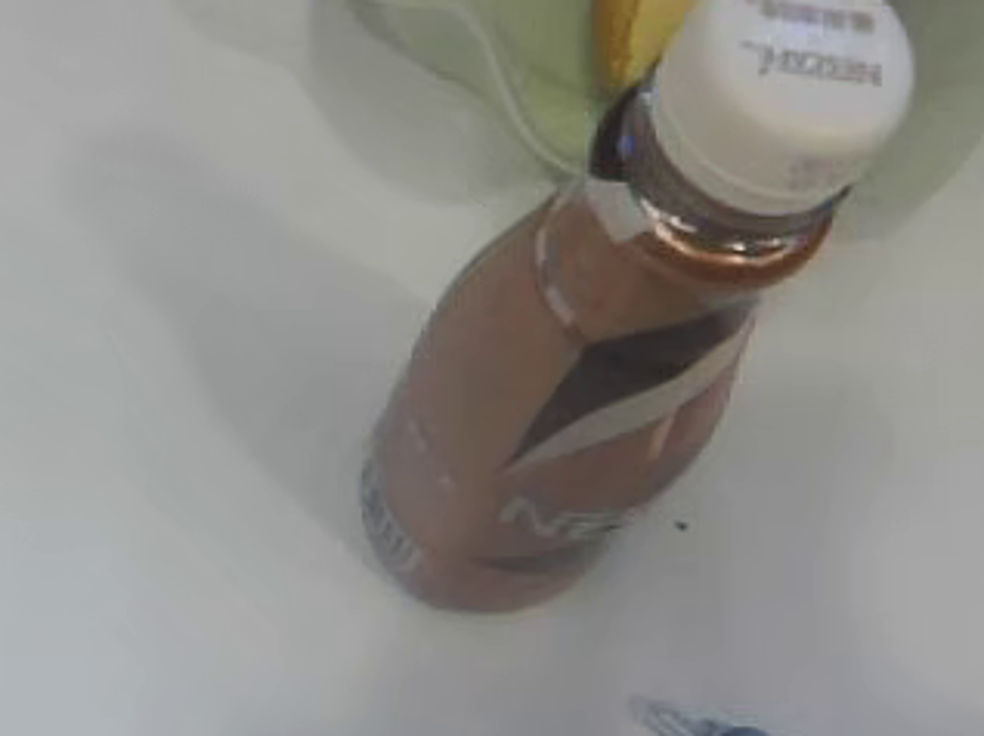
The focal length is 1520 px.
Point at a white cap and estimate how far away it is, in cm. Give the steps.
Location: (787, 72)
Edge pixels: (692, 15), (872, 156)
Span in the image = √((872 − 692)² + (156 − 15)²) = 229 px
Actual span ≈ 3.0 cm
Depth = focal length × actual span ÷ span in the image = 1520 × 3.0 ÷ 229 = 19.9 cm
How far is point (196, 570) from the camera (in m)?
0.340
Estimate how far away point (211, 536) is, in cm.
34.4
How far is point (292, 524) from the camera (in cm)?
34.8
